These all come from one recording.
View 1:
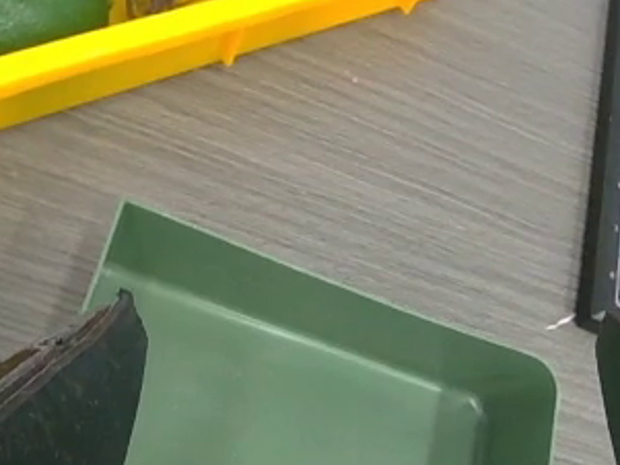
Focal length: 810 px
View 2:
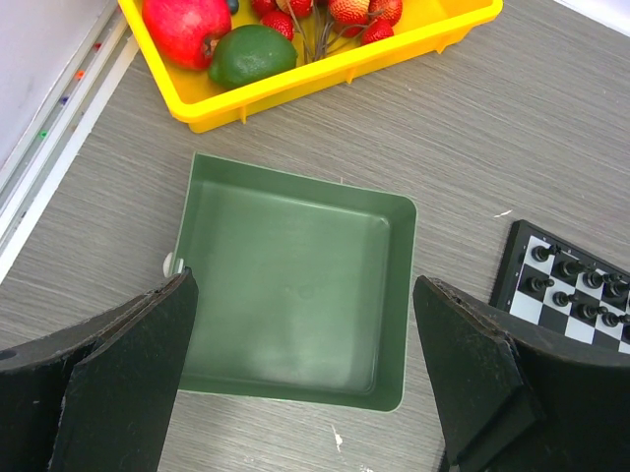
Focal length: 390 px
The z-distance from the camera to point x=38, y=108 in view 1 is 36.5 cm.
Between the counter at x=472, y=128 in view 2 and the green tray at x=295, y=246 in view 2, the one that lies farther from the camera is the counter.
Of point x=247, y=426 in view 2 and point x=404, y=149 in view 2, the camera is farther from point x=404, y=149 in view 2.
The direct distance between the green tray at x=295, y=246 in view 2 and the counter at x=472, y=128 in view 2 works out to 25.0 cm.
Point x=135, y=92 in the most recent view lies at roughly 37.6 cm from the camera.
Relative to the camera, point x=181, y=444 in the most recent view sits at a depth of 31.7 cm.
